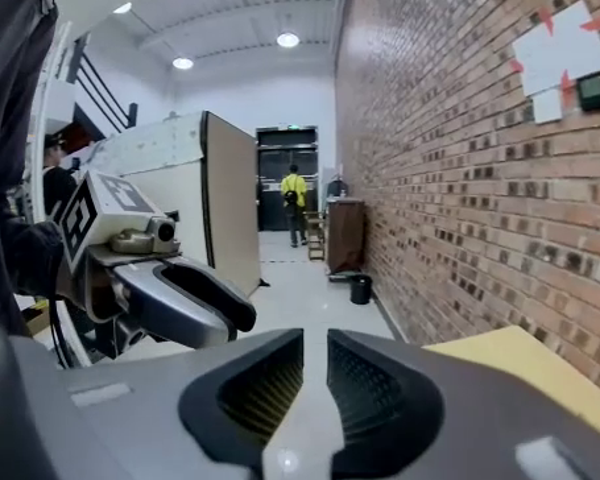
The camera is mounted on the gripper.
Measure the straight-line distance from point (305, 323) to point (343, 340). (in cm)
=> Roughly 178.7 cm.
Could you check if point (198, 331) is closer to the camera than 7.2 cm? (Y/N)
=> N.
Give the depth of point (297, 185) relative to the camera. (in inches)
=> I'd estimate 142.4 in.
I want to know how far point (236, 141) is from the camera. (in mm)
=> The depth is 1726 mm.
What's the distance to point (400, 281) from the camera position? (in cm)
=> I'd say 139.0 cm.
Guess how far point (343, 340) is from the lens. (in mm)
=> Maybe 95 mm.
